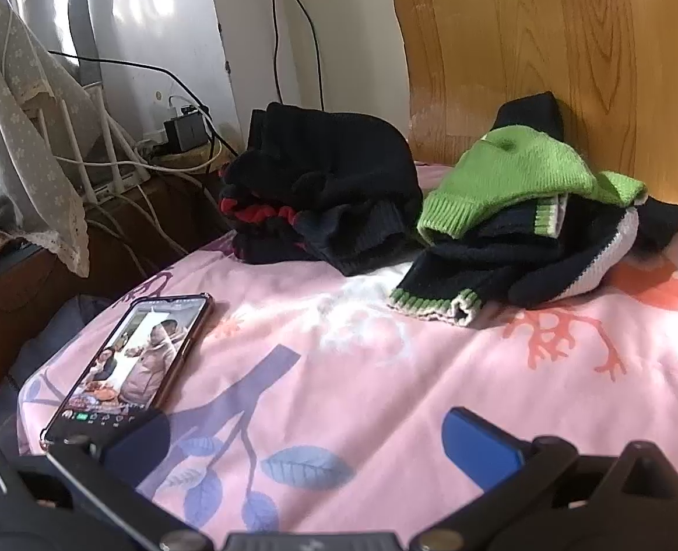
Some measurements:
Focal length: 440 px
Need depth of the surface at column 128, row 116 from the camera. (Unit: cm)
82.2 cm.
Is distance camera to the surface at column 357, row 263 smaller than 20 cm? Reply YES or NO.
NO.
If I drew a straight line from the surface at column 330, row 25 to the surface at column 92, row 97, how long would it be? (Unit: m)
0.397 m.
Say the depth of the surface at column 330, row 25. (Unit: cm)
65.1 cm.
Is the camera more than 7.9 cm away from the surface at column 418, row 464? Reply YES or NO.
YES.
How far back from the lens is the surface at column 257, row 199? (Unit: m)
0.338 m.
